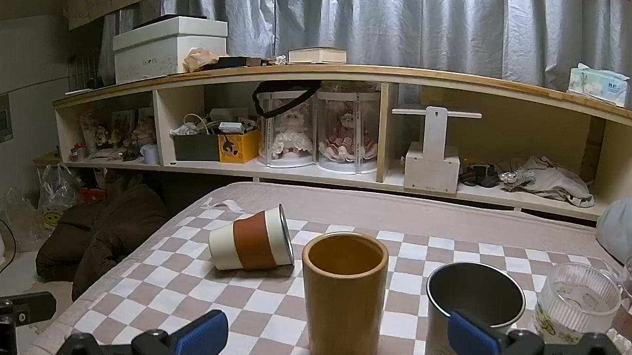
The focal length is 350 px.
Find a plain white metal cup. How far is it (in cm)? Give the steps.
Pixel: (257, 241)
Edges: (244, 218), (254, 269)
Size in the image = √((254 − 244)² + (269 − 218)²) = 52 px
True size ≈ 6.8 cm
Depth = focal length × true size ÷ size in the image = 350 × 6.8 ÷ 52 = 45.8 cm
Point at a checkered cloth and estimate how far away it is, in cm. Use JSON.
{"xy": [170, 285], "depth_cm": 42.2}
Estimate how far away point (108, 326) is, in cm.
34.1
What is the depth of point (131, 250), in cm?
67.6
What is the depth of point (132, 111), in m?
1.229
